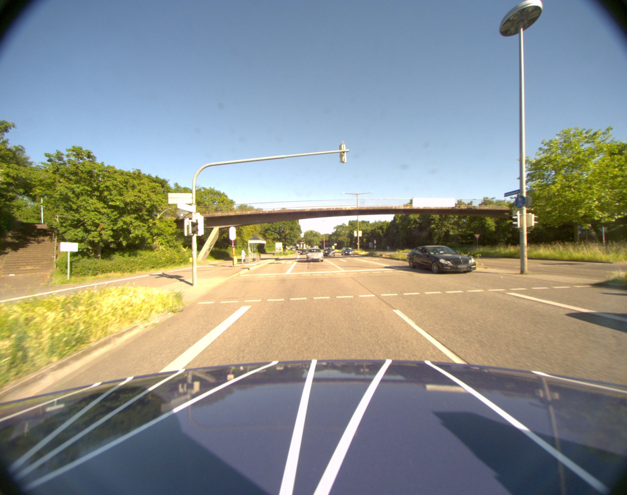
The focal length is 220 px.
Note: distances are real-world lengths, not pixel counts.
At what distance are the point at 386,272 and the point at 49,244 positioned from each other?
25.6 m

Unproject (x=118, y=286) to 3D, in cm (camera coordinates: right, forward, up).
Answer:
(-954, 1070, -177)

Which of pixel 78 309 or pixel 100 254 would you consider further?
pixel 100 254

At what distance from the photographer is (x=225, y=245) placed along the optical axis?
38.1 m

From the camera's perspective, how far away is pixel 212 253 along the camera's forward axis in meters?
31.0

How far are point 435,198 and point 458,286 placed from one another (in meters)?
20.5

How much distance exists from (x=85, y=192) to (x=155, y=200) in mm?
3307

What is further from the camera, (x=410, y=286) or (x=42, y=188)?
(x=42, y=188)

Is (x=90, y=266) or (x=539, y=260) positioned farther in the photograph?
(x=539, y=260)

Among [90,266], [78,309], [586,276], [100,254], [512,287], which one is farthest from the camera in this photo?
[100,254]

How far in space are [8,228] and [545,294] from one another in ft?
114

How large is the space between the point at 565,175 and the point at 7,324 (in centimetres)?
2995

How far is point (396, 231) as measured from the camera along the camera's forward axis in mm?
69776

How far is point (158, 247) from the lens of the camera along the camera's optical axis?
18.7 m

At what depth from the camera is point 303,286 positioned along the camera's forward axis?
32.0 feet

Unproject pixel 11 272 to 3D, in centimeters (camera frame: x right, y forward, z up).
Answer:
(-1859, 1350, -138)

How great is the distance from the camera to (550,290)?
7275 mm

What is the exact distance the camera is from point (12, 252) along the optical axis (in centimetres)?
1522

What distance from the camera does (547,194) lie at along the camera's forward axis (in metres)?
17.4

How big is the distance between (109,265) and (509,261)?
28.1 meters

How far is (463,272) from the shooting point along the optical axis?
12004 millimetres

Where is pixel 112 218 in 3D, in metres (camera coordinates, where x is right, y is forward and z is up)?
(-11.91, 12.97, 1.86)

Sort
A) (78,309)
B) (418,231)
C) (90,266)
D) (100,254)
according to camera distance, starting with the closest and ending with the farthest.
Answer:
(78,309)
(90,266)
(100,254)
(418,231)
